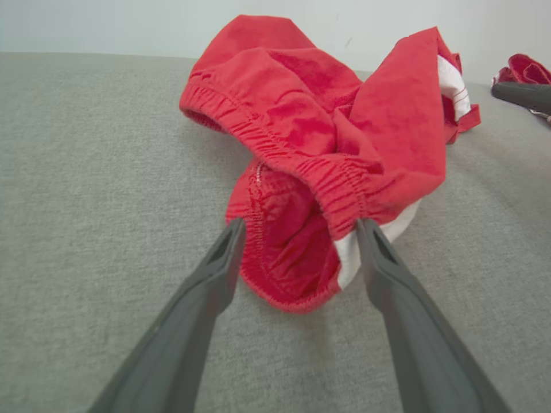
I want to know how far point (214,82) is from point (31,170). [mm]
115
Looking at this photo, is point (81,104) or point (31,170) farther from where the picture was taken?
point (81,104)
What's the z-distance of point (80,244) from the camera in mm?
133
How far from the camera would you say point (537,180) is in mm?
216
Which is at a greater distance from the camera, point (183,342) or point (214,82)?
point (214,82)
Need depth of point (253,124) from the camera. [mm]
142
